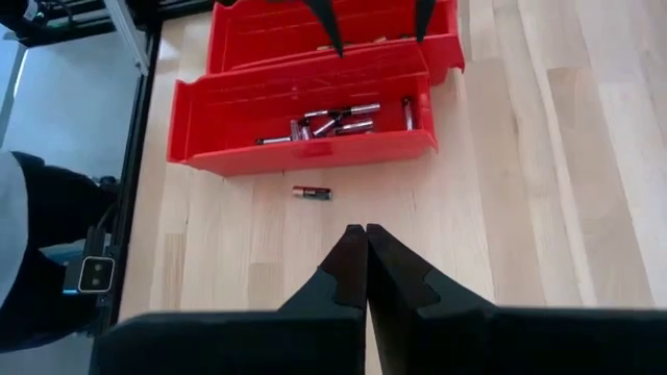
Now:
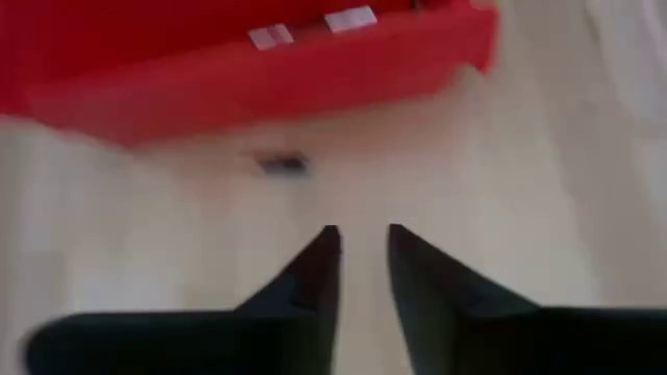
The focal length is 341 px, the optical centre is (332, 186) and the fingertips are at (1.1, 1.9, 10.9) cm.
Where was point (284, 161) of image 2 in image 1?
[319, 191]
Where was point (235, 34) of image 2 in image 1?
[296, 114]
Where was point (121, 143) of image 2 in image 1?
[223, 175]
